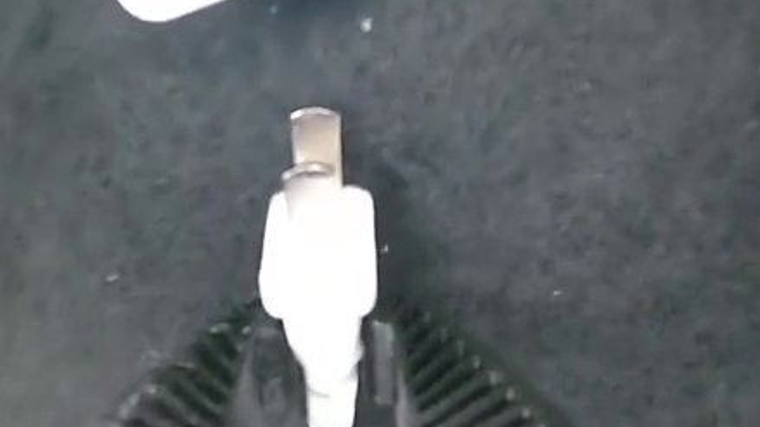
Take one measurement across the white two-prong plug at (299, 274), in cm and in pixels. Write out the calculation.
Real span ≈ 1.6 cm
Edge pixels: (258, 274), (376, 274)
Span in pixels = 376 − 258 = 118 px
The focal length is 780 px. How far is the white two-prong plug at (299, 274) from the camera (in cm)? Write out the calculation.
Distance = focal length × real span / span in pixels = 780 × 1.6 / 118 = 10.6 cm
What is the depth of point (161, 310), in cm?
11.9
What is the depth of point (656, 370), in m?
0.12
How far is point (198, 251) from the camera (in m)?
0.12
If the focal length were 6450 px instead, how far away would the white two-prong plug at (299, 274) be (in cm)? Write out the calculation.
Distance = focal length × real span / span in pixels = 6450 × 1.6 / 118 = 87.5 cm
